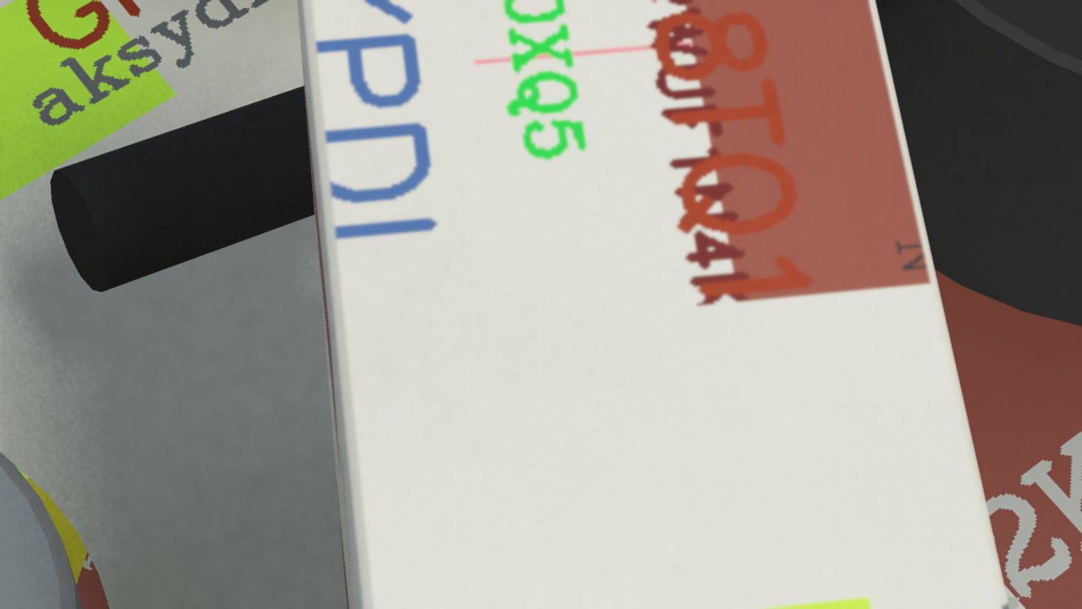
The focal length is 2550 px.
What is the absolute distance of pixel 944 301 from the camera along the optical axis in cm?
56.0

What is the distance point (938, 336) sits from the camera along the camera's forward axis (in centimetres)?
21.9

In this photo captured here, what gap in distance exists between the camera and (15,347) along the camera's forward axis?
54.6 centimetres

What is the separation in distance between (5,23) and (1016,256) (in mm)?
234

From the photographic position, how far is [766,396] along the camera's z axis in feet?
0.709

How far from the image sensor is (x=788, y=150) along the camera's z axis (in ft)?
0.746

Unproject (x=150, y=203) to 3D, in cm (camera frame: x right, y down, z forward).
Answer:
(-6.5, -1.7, 42.4)

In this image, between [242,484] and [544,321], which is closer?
[544,321]

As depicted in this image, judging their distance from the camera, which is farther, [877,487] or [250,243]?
[250,243]

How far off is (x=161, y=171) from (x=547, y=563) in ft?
0.758

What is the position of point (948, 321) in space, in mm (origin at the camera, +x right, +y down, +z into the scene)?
(89, 4, 558)

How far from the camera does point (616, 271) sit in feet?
0.725

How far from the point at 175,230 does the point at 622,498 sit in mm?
228

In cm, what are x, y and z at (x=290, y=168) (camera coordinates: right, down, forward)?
(-4.3, -2.3, 43.5)

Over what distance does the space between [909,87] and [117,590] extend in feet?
0.628

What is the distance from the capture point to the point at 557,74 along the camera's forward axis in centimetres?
23.0

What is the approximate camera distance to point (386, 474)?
21.2 centimetres

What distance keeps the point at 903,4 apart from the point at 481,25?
0.278 metres

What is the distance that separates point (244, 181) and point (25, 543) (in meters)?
0.085

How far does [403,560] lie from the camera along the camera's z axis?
8.20 inches

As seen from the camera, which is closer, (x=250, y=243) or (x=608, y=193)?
(x=608, y=193)
